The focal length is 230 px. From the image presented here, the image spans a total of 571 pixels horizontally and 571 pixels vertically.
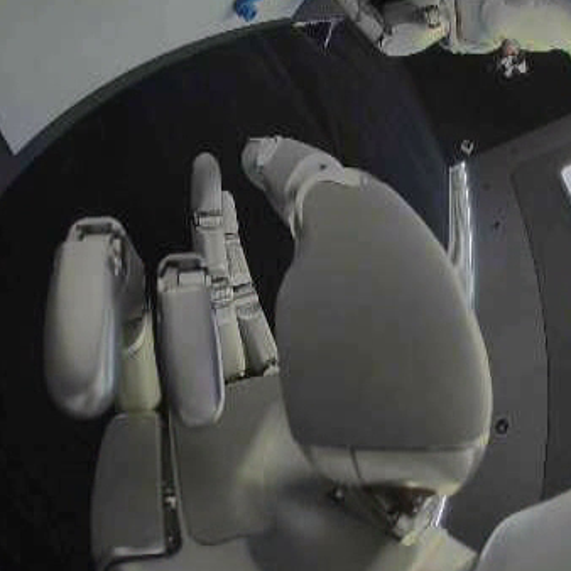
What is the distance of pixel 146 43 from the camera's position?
0.392ft

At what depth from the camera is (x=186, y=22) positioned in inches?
5.30

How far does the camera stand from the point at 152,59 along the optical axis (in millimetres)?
143

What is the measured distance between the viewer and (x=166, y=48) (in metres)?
0.144

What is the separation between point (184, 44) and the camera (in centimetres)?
16.0

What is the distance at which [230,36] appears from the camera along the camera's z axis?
0.204 metres

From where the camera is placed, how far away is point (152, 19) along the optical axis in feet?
0.339

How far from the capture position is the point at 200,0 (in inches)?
4.75

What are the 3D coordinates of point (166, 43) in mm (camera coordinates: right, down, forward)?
(-109, -169, 139)

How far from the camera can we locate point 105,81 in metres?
0.118
